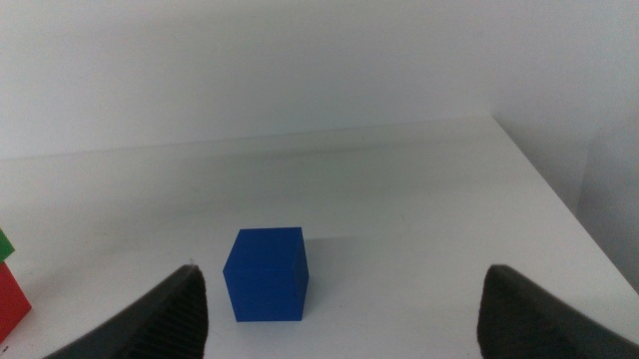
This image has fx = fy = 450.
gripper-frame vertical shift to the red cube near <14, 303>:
Down: 143 millimeters
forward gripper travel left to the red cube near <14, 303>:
198 millimeters
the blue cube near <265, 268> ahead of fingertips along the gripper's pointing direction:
168 millimeters
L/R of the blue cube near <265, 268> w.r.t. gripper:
Left
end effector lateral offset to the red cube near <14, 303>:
Left: 247 millimeters
